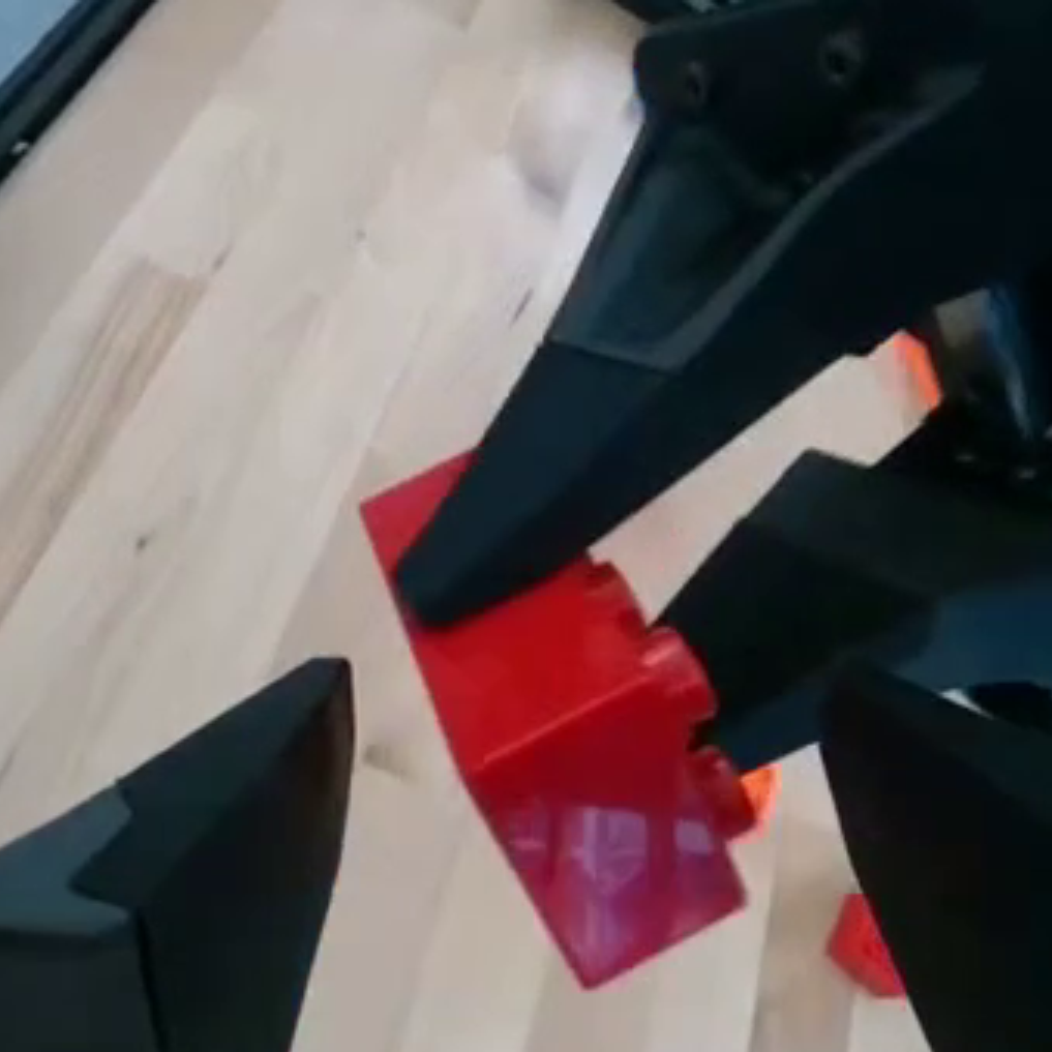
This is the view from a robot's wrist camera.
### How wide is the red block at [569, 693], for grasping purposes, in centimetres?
Approximately 2.4 centimetres

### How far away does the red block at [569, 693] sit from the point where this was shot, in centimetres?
Approximately 9.5 centimetres

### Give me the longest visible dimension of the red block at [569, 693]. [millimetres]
Approximately 39 millimetres

